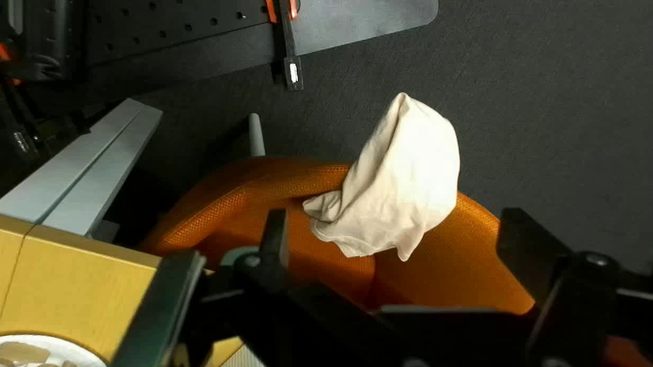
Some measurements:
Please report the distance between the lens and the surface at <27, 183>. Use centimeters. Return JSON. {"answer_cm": 55.9}
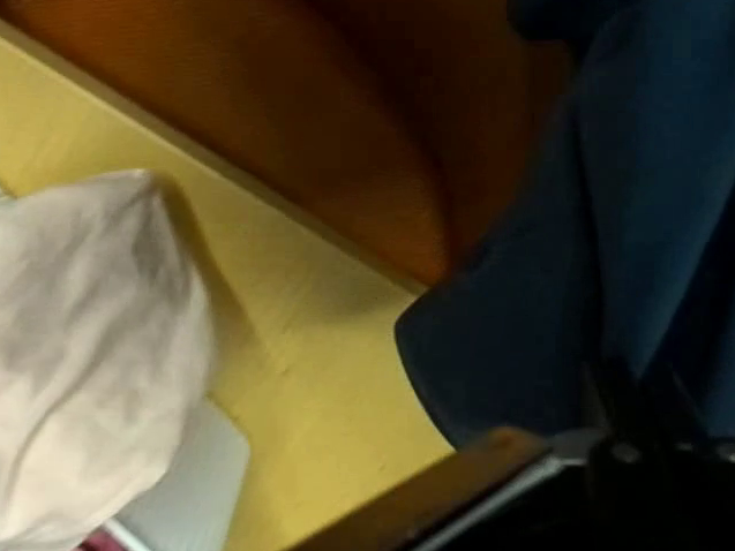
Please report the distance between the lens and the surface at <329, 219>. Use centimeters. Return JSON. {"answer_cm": 82.5}
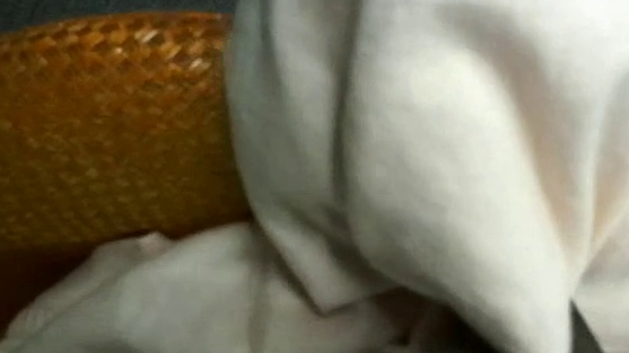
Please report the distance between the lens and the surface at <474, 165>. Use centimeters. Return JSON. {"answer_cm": 12.8}
